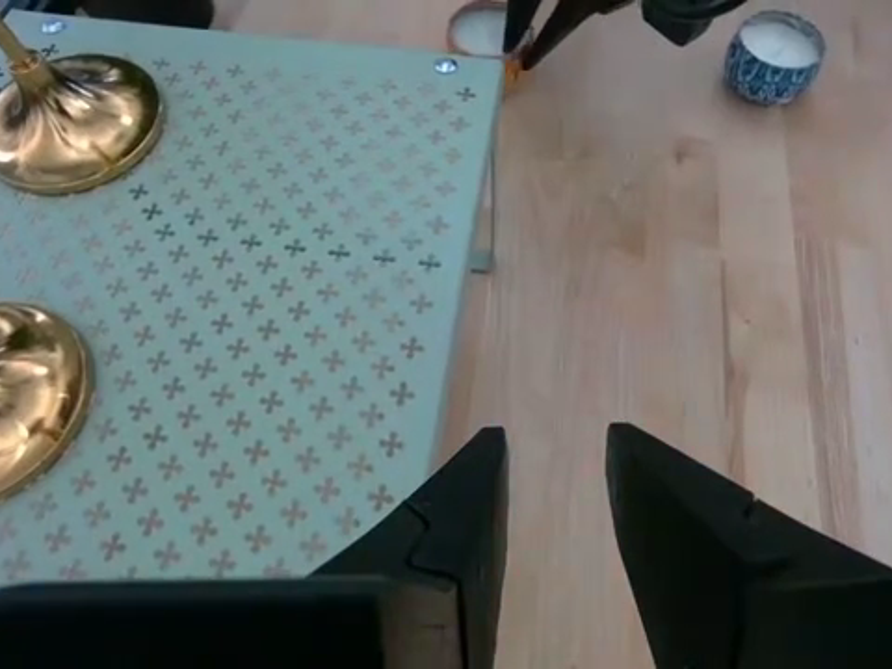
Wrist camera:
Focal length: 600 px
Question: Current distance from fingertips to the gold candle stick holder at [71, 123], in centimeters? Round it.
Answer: 22cm.

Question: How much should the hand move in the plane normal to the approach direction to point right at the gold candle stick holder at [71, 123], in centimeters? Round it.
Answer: 16cm left, 6cm up.

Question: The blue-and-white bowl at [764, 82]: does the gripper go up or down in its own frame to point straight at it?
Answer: Up.

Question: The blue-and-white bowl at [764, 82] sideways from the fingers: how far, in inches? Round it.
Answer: 7in right.

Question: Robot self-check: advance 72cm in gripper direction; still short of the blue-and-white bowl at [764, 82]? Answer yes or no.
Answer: No.

